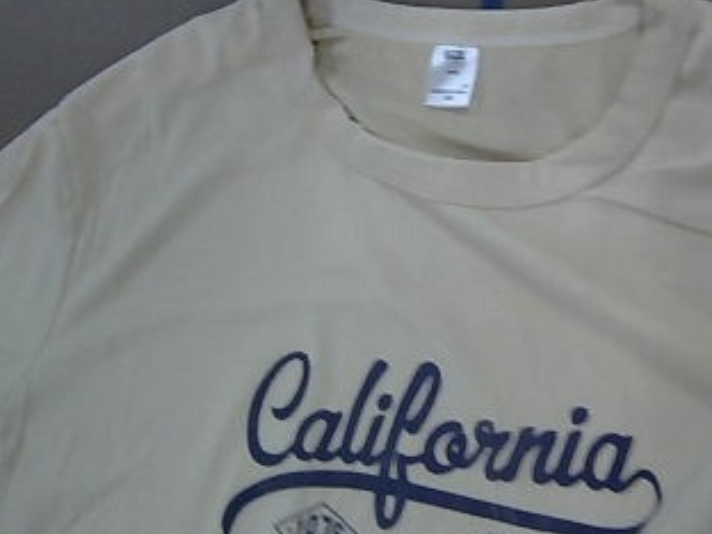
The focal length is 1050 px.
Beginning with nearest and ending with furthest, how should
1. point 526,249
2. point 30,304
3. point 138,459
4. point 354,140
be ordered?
point 526,249, point 354,140, point 138,459, point 30,304

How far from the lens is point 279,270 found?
459 mm

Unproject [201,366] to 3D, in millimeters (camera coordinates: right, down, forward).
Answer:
(-65, 42, 474)

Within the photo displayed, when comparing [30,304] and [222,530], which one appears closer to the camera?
[222,530]

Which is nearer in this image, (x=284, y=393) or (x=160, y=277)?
(x=284, y=393)

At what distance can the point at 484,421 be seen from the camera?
403mm

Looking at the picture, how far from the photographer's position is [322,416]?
44.0 cm

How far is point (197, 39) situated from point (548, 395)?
231 mm

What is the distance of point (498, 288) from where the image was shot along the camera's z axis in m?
0.407

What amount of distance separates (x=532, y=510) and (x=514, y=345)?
0.060m

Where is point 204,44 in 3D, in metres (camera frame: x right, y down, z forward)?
(-0.069, -0.102, 0.488)

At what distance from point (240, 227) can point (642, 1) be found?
199 mm

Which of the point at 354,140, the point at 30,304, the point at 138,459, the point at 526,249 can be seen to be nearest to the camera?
the point at 526,249

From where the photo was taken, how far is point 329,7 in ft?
1.516

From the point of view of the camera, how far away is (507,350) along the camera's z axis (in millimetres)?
402

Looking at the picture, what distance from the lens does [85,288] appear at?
0.514 metres

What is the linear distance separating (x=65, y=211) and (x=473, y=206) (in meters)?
0.215

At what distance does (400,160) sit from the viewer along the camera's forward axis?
43.4cm

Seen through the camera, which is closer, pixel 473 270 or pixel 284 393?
pixel 473 270

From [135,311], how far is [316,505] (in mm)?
127

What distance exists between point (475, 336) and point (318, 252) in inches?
3.23

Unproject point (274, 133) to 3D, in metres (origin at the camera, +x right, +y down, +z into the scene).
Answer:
(-0.035, -0.059, 0.469)

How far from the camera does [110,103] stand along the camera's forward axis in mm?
512
